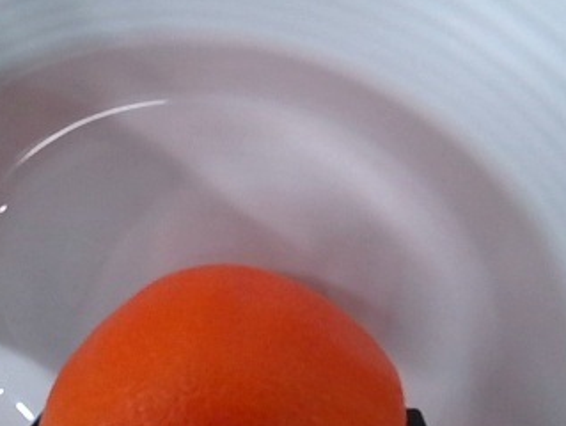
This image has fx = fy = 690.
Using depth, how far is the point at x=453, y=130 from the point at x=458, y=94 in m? 0.009 meters
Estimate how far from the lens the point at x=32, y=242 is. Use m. 0.166 meters
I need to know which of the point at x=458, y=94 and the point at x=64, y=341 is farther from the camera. The point at x=64, y=341
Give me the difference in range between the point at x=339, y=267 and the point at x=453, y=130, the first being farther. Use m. 0.031 meters
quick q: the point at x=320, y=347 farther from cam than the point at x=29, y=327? No
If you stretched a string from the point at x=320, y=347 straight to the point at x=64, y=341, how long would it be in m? 0.081 meters
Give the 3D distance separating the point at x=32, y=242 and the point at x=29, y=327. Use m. 0.026 meters
